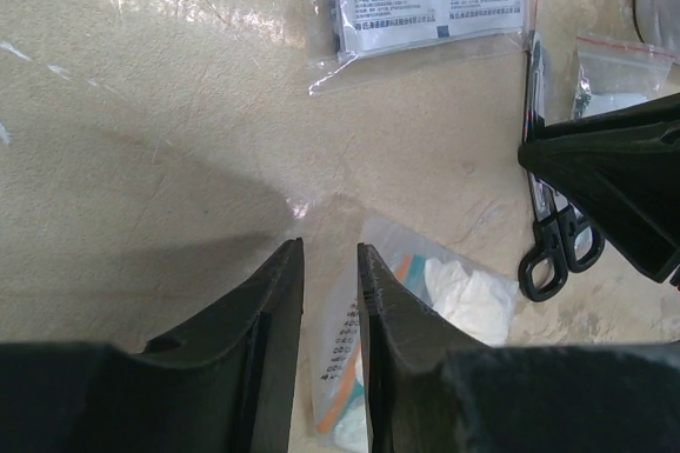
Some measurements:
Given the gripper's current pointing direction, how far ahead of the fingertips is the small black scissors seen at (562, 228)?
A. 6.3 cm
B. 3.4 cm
A
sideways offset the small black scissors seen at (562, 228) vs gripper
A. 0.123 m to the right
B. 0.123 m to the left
A
